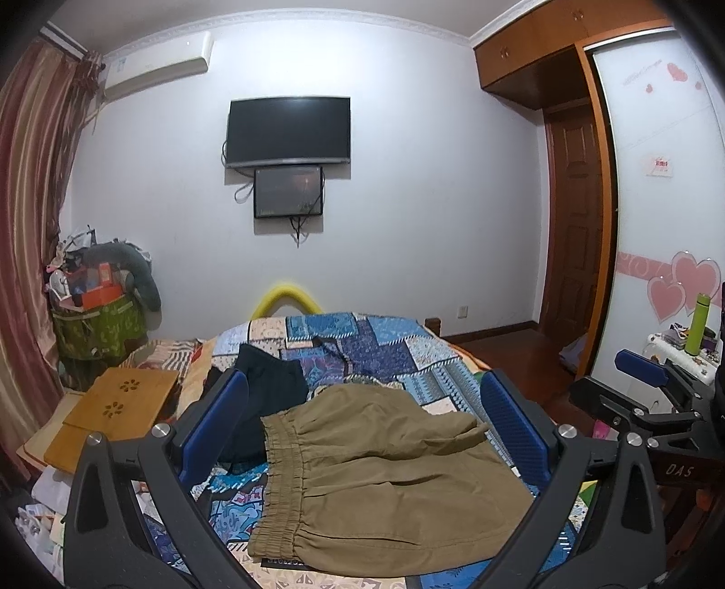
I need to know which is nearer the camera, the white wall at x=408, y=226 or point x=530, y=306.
The nearer one is the white wall at x=408, y=226.

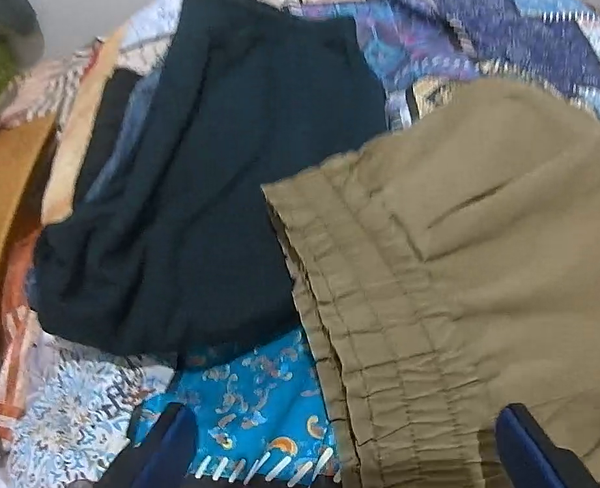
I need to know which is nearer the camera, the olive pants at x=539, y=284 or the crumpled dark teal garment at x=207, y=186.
The nearer one is the olive pants.

